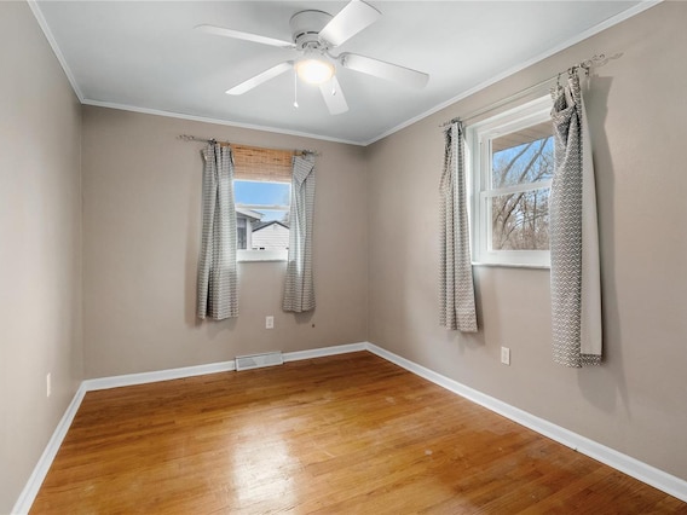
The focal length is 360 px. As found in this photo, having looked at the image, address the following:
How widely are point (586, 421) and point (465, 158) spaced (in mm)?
1949

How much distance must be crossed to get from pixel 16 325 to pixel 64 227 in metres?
1.12

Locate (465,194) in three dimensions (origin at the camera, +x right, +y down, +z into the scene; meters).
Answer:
(0.95, -0.49, 2.79)

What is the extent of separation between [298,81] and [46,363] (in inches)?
94.0

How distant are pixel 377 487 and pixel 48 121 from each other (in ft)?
8.94

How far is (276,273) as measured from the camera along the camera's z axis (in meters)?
3.84

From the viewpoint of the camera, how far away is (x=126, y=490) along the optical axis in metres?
1.83

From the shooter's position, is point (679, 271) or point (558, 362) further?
point (558, 362)

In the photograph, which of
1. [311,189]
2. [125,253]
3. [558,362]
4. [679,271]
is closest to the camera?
[679,271]

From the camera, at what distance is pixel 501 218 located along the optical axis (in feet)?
8.83

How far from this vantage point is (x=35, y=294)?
6.32 feet

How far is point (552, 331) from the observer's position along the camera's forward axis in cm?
221

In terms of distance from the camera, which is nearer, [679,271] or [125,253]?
[679,271]

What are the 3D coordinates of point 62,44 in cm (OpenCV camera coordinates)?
(-168, -128, 223)

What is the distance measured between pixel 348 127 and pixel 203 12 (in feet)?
6.42

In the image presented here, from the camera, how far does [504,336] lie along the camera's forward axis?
256 cm

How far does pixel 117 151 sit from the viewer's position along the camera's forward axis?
318 cm

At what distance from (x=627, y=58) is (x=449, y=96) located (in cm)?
127

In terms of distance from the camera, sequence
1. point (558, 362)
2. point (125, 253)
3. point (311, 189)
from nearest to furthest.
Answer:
point (558, 362) → point (125, 253) → point (311, 189)

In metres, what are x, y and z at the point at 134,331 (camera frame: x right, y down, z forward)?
(-1.83, 0.66, 3.27)

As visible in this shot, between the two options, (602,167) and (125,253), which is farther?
(125,253)

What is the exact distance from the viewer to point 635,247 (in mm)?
1827

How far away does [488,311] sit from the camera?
268 cm
